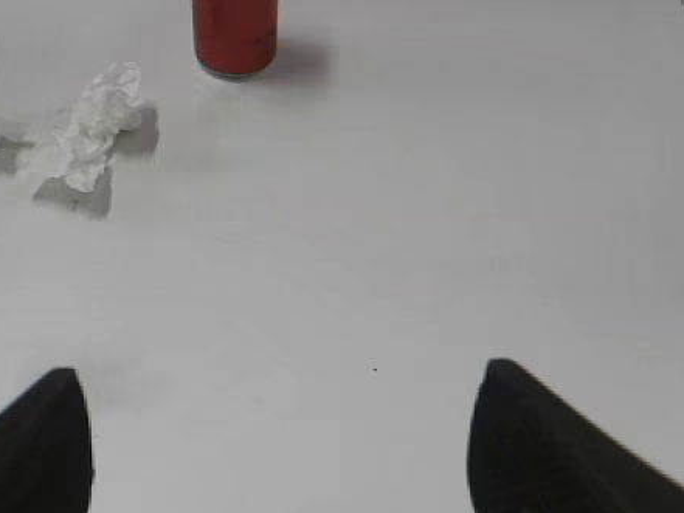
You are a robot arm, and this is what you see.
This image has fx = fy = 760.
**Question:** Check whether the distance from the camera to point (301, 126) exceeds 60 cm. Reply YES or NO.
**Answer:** NO

